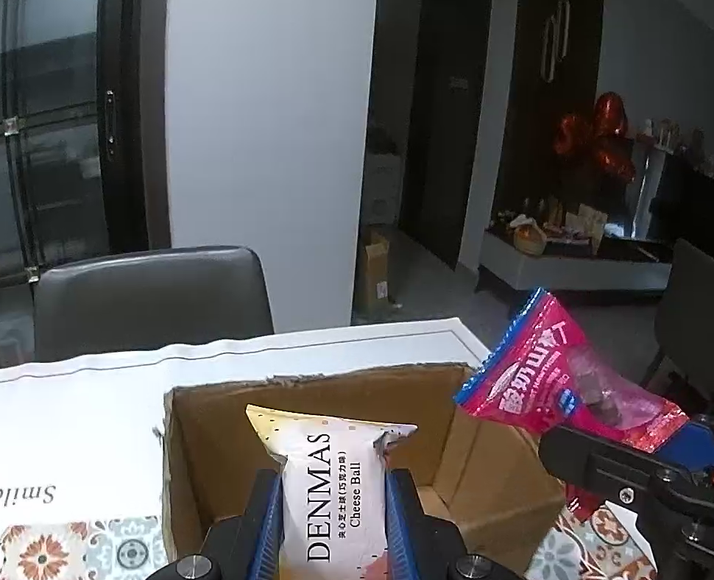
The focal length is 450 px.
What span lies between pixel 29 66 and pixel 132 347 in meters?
1.086

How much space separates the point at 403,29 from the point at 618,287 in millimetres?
2444

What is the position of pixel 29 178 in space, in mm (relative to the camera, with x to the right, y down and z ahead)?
(-1007, -402, 1124)

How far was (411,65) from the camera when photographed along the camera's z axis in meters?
3.283

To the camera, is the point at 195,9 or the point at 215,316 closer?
the point at 215,316

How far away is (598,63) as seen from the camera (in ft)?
7.372

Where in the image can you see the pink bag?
[559, 376]

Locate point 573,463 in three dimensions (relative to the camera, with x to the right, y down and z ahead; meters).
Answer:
(0.070, 0.052, 0.125)

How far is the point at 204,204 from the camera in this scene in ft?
4.202

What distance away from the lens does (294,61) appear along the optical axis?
3.889 feet

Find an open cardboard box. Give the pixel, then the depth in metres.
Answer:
(493, 457), 0.317 metres

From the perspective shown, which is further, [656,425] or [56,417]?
[56,417]

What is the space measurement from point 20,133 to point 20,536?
127.8cm

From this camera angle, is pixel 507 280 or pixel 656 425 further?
pixel 507 280

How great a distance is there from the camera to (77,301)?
1.919 ft

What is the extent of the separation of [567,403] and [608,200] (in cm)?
295.8

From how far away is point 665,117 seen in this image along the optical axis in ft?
8.520

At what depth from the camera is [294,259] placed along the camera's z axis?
145.5 cm

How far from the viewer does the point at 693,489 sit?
0.087 m
